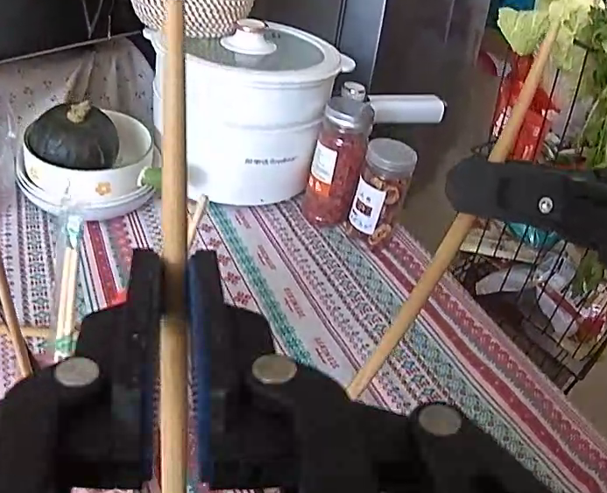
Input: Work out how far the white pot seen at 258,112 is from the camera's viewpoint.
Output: About 0.566 m.
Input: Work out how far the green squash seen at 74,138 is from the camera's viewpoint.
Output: About 0.525 m.
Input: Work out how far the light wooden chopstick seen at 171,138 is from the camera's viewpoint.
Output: About 0.139 m.
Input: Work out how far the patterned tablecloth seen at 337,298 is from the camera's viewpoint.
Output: About 0.566 m.
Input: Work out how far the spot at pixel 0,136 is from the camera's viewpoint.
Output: About 0.529 m.
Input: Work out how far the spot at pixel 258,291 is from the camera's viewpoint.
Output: About 0.551 m.
